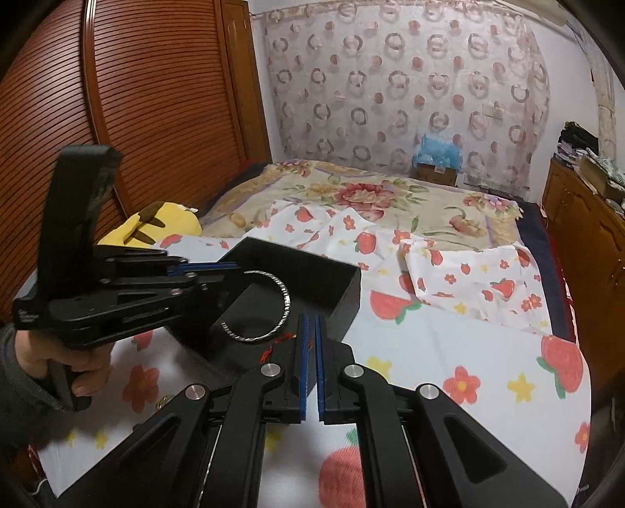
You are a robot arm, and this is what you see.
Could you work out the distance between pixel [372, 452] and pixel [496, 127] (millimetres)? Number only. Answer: 2019
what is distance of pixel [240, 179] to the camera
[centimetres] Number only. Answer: 114.8
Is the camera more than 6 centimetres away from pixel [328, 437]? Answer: yes
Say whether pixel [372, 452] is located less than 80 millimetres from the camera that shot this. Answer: yes
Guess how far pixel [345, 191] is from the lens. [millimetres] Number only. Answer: 1092
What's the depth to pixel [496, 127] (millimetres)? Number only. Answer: 1142
